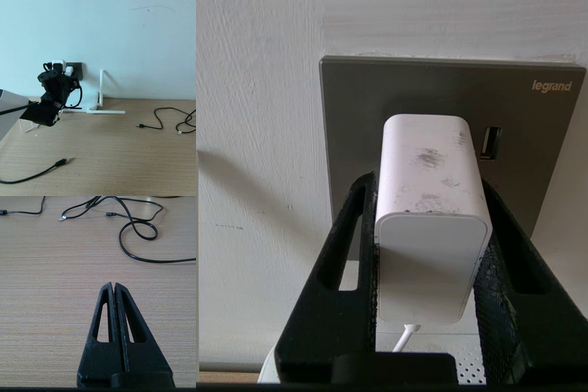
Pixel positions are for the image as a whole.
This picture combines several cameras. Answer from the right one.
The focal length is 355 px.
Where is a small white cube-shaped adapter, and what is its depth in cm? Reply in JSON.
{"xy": [429, 218], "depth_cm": 9.0}
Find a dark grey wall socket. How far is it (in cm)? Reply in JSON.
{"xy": [531, 141], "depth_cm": 12.9}
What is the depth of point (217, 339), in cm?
21.2
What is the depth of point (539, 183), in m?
0.14
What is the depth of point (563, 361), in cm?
6.6
